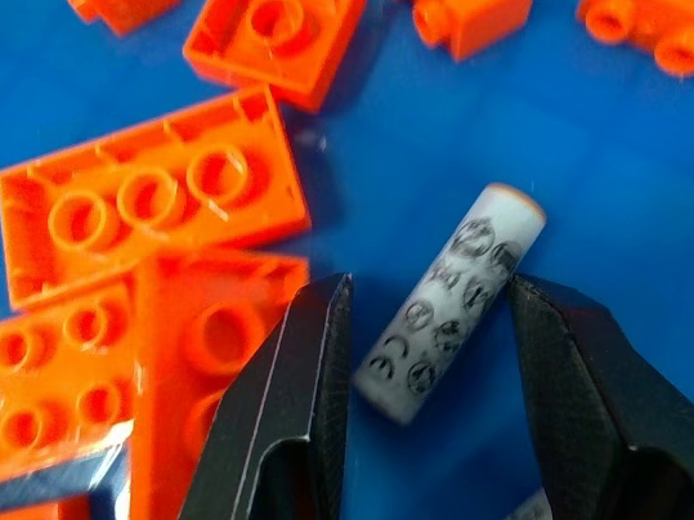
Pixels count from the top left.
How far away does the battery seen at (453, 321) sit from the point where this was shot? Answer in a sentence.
Along the camera's viewing axis, the battery seen at (453, 321) is 9.7cm out.
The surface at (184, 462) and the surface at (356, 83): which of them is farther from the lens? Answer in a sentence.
Looking at the surface at (184, 462) and the surface at (356, 83), the one further back is the surface at (356, 83).
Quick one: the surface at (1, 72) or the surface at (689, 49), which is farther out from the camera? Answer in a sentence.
Measured from the camera, the farther of the surface at (689, 49) and the surface at (1, 72) is the surface at (1, 72).
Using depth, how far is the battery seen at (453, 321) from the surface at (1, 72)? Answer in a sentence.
The distance of the battery seen at (453, 321) from the surface at (1, 72) is about 12.9cm.
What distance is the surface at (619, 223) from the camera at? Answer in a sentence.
The surface at (619, 223) has a depth from the camera of 10.7cm.
